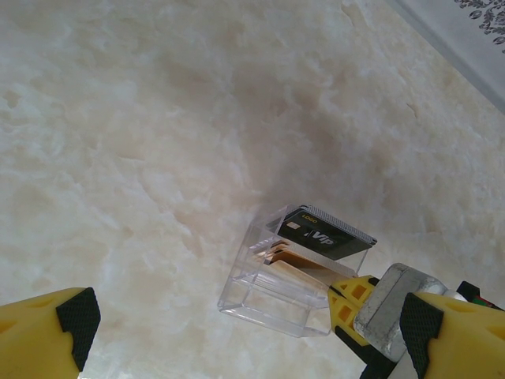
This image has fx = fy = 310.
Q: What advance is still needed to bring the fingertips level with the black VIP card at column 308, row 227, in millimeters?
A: about 174 mm
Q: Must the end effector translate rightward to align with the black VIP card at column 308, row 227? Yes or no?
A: yes
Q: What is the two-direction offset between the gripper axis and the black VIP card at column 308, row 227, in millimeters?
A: right by 54 mm, down by 82 mm
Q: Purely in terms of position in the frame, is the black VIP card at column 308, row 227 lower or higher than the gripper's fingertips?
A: higher
